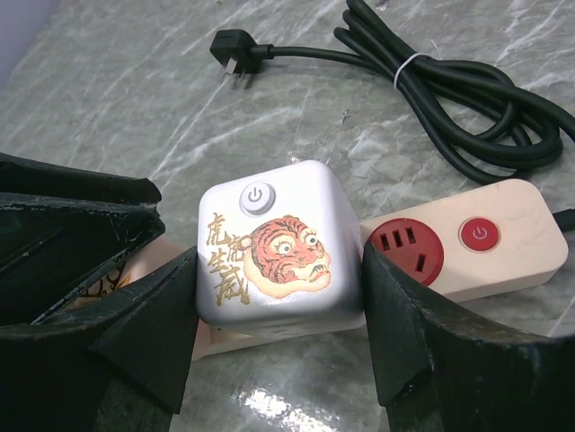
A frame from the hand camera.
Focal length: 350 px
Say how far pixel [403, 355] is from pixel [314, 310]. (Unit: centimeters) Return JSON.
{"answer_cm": 3.1}
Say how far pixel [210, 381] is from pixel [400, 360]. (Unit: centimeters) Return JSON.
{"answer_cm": 14.6}
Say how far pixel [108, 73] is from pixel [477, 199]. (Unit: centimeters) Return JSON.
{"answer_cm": 36.0}
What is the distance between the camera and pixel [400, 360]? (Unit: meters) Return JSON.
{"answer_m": 0.088}
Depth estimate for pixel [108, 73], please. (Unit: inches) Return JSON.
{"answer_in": 13.9}
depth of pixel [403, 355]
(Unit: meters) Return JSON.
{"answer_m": 0.085}
